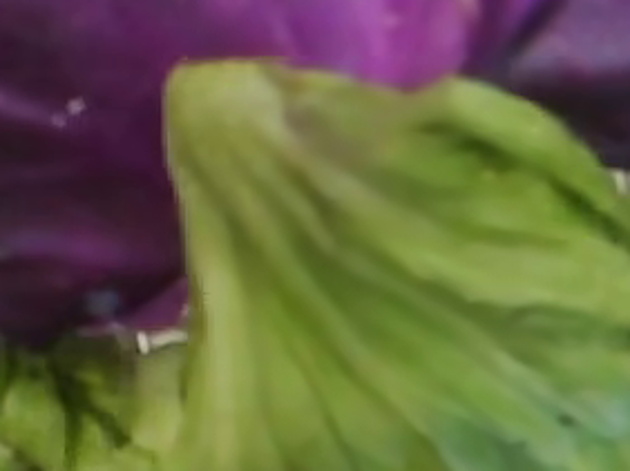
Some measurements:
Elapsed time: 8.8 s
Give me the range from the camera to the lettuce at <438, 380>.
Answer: 101 mm
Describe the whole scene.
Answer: A blurry close-up shows a green, ribbed leafy vegetable with a pale stem end, fanning out toward the lower right. Behind it is a shiny purple surface that looks like plastic or a purple vegetable. More green leaves are visible in the bottom left corner.
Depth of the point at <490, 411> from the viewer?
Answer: 102 mm
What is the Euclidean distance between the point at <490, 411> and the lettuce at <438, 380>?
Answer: 6 mm
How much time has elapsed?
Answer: The elapsed time is 8.8 s.
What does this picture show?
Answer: It shows a close-up of a green leafy vegetable in front of something shiny and purple.
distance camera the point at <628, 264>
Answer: 105 mm
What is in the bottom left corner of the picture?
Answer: There are some green leaves, likely from a leafy vegetable.
